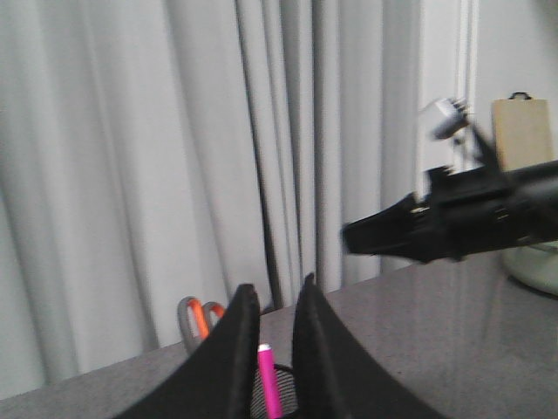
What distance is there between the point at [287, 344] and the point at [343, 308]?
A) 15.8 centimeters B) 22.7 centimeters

A) 15.8 centimeters

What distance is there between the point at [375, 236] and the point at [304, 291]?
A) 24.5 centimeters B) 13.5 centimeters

A) 24.5 centimeters

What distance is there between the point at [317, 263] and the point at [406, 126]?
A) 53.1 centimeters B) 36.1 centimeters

B) 36.1 centimeters

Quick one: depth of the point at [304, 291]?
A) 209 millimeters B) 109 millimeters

B) 109 millimeters

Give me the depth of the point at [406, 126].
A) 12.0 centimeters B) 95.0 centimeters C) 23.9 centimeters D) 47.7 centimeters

B) 95.0 centimeters

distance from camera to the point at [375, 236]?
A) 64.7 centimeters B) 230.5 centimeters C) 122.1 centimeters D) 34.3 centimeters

D) 34.3 centimeters

